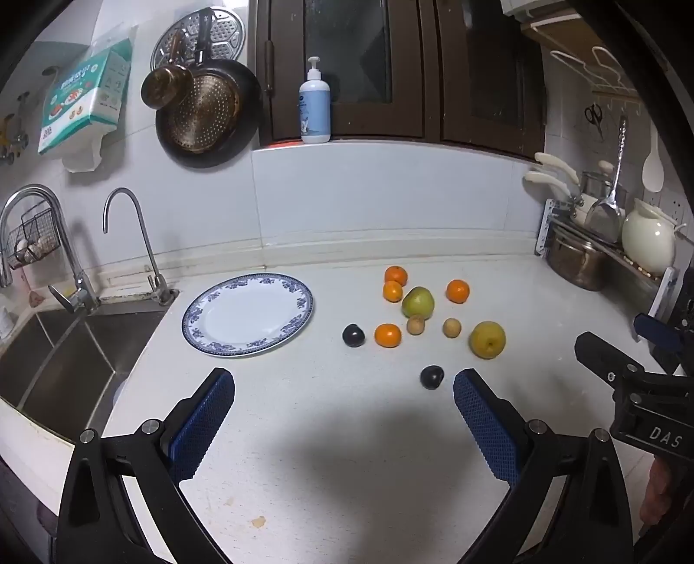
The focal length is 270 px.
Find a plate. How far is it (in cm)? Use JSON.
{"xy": [249, 314], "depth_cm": 40.5}
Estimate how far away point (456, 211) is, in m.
0.546
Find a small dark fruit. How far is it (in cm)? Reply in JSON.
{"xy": [432, 375], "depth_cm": 27.4}
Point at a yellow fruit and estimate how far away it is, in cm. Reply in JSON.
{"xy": [488, 337], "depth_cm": 29.6}
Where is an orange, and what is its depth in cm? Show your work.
Location: (389, 336)
Opposite edges: (374, 335), (401, 335)
Apparent span = 401 - 374 = 27 px
Physical span ≈ 3.5 cm
Depth = focal length * physical span / apparent span = 270 * 3.5 / 27 = 35.0 cm
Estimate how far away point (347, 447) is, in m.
0.226
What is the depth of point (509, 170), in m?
0.495
